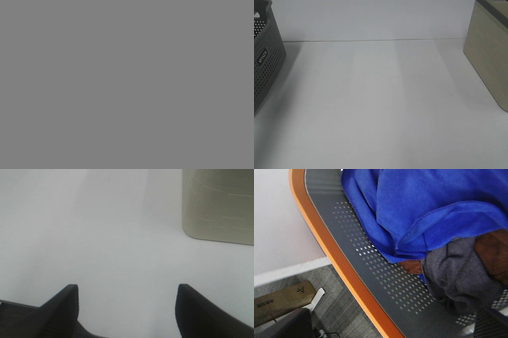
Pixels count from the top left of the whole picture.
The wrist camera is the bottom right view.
### Looking down the gripper's axis, how far ahead of the tips is the grey perforated basket near <385, 288>?
(1) 44 cm (2) 85 cm (3) 23 cm (4) 12 cm
3

### Along the gripper's pointing direction, would the dark grey cloth near <457, 275> lie beyond a 40 cm advance?
(1) Yes (2) No
2

### is the brown cloth near <506, 254> left of the jaws
(1) No (2) Yes
1

### The gripper needs to line up with the grey perforated basket near <385, 288>; what side-to-side move does that take?
left 1 cm

### does the tool need to go right to center on the dark grey cloth near <457, 275>
(1) No (2) Yes
2

### tcp to the brown cloth near <506, 254> along the approach axis, how far
(1) 32 cm (2) 21 cm (3) 48 cm
2

